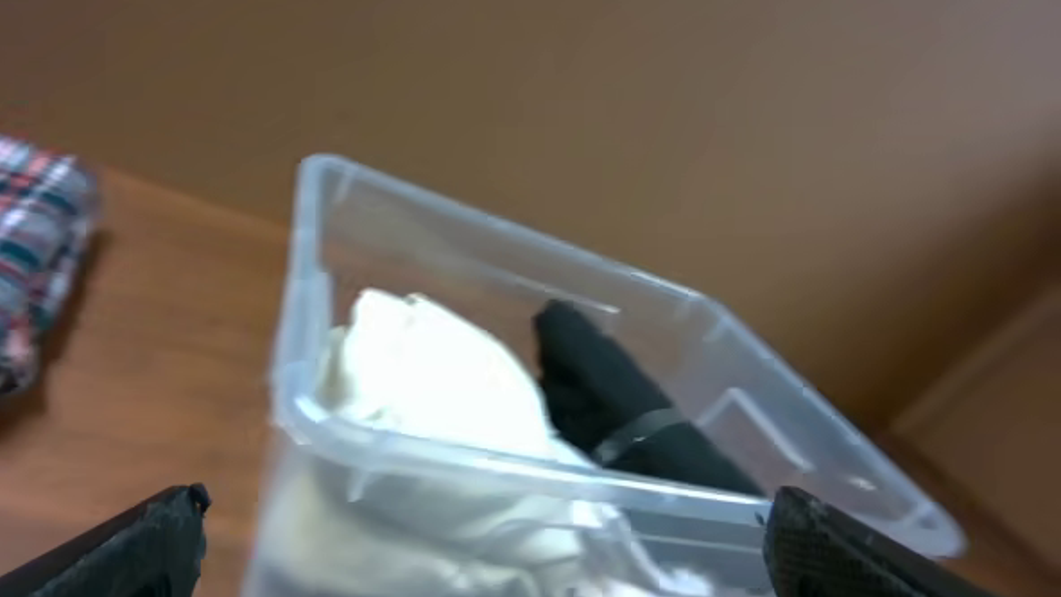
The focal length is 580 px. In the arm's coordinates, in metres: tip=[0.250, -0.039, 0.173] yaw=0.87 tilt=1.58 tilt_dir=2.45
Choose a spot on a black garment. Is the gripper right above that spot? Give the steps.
Black garment: pixel (604, 389)
Going straight down, the gripper lands: below the image
Offset right in the image ≈ 0.135 m
Offset up in the image ≈ 0.259 m
Image right, in the arm's axes = (cos(yaw), sin(yaw)) = (cos(0.87), sin(0.87)) = (0.645, 0.764)
Image up, in the arm's axes = (-sin(yaw), cos(yaw)) = (-0.764, 0.645)
Move = offset right * image right + offset up * image up = 0.135 * (0.645, 0.764) + 0.259 * (-0.764, 0.645) = (-0.111, 0.270) m
New position = tip + move = (0.250, -0.039) + (-0.111, 0.270) = (0.139, 0.231) m
Distance to move = sqrt((-0.111)^2 + 0.270^2) = 0.292 m
Lined up (within 0.02 m)? 0.292 >= 0.02, so no
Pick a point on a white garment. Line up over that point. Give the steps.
White garment: pixel (434, 373)
Going straight down, the gripper lands: below the image
Offset right in the image ≈ 0.017 m
Offset up in the image ≈ 0.204 m
Image right, in the arm's axes = (cos(yaw), sin(yaw)) = (cos(0.87), sin(0.87)) = (0.645, 0.764)
Image up, in the arm's axes = (-sin(yaw), cos(yaw)) = (-0.764, 0.645)
Move = offset right * image right + offset up * image up = 0.017 * (0.645, 0.764) + 0.204 * (-0.764, 0.645) = (-0.145, 0.145) m
New position = tip + move = (0.250, -0.039) + (-0.145, 0.145) = (0.105, 0.106) m
Distance to move = sqrt((-0.145)^2 + 0.145^2) = 0.205 m
Lined up before the move (within 0.02 m)? 0.205 >= 0.02, so no
